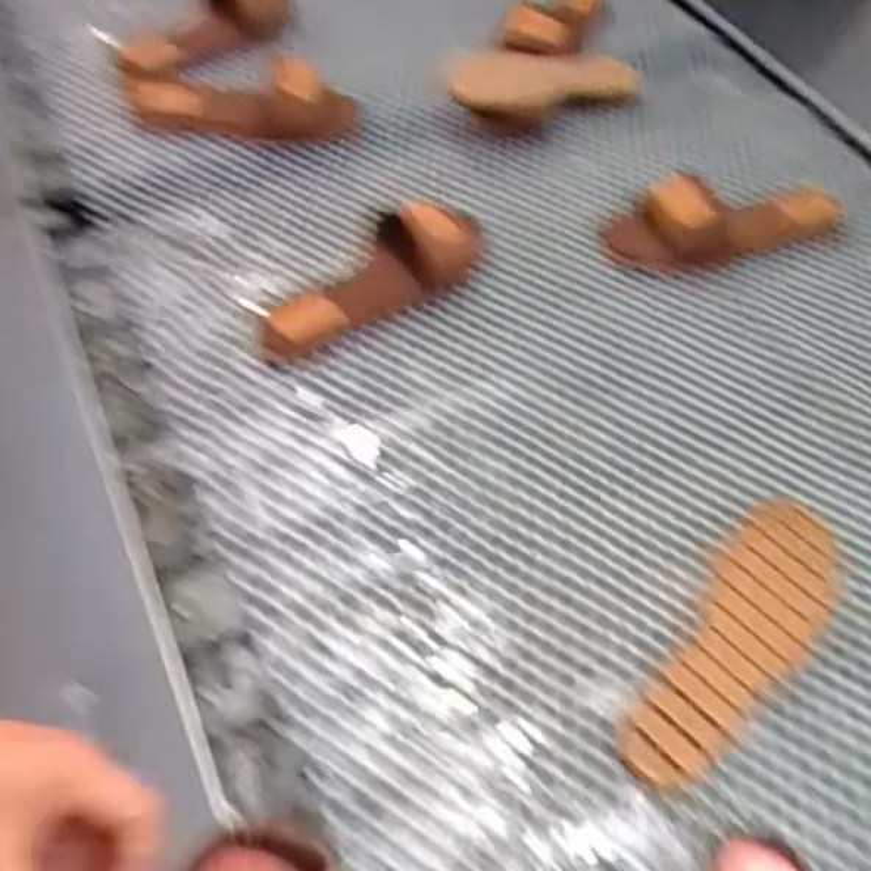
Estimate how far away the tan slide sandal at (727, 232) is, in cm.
86.0
